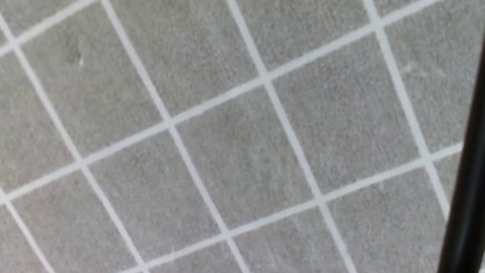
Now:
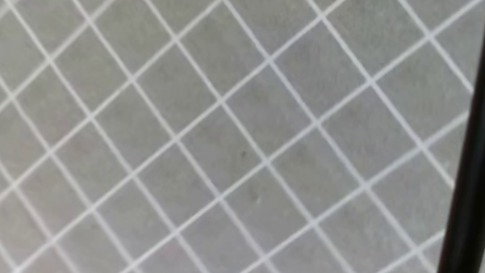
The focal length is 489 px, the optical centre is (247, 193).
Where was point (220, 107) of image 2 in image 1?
out of view
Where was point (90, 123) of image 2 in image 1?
out of view
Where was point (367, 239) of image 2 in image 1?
[251, 167]
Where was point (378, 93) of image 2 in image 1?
out of view
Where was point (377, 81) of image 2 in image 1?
out of view
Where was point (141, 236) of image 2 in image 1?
out of view
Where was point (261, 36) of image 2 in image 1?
out of view
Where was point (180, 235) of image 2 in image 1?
out of view
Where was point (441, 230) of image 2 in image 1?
[368, 176]
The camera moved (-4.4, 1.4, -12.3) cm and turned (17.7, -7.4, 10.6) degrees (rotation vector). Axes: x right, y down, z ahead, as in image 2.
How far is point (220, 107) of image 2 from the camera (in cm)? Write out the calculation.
In image 1: out of view, so can't triangulate
Depth ≈ 30.3 cm
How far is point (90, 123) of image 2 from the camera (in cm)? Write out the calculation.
In image 1: out of view, so can't triangulate
Depth ≈ 32.3 cm
